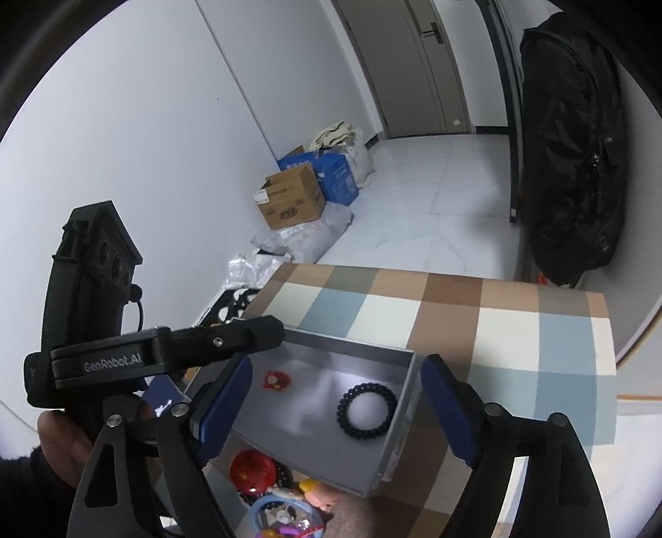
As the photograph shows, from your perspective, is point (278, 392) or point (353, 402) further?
point (278, 392)

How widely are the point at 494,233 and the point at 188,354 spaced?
3.470ft

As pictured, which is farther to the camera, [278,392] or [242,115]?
[242,115]

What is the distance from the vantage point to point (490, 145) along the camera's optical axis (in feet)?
4.812

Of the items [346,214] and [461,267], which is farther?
[346,214]

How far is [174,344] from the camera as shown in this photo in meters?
0.087

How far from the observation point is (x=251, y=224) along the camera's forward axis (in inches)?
45.58

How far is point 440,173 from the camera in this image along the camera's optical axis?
1.338m

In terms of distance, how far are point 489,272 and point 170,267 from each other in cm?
118.0

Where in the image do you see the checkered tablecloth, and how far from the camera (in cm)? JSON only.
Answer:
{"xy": [516, 331], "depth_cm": 18.9}

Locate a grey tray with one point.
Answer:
[396, 451]

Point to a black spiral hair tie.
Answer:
[366,410]

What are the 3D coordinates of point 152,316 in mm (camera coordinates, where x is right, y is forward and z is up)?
(-725, 803, -114)

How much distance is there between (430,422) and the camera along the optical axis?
0.554 ft

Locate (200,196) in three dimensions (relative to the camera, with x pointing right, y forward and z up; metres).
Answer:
(-0.579, 0.909, 0.380)

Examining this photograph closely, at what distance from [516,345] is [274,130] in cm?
143.2

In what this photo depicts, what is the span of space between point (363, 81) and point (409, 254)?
6.319 ft

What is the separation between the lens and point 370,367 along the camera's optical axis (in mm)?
198

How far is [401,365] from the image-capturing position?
172mm

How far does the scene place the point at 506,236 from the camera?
82.6 centimetres
